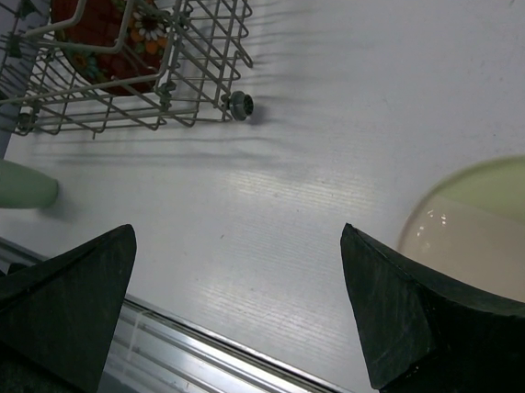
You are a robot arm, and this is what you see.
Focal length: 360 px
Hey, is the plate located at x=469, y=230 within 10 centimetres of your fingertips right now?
no
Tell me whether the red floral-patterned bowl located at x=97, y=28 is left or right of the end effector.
left
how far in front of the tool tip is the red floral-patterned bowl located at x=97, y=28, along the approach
34.3 centimetres
